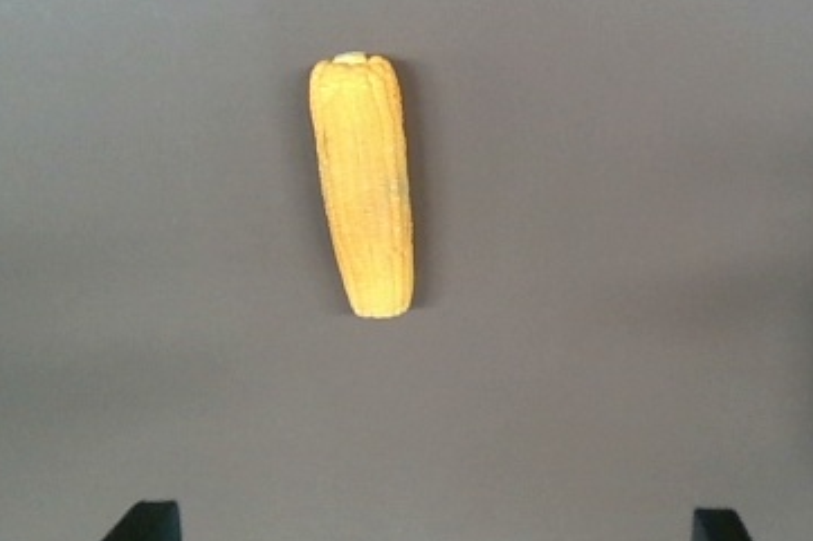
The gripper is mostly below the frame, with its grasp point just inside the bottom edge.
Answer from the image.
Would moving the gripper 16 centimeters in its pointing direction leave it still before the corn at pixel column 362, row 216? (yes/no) Yes
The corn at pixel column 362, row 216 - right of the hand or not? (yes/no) No
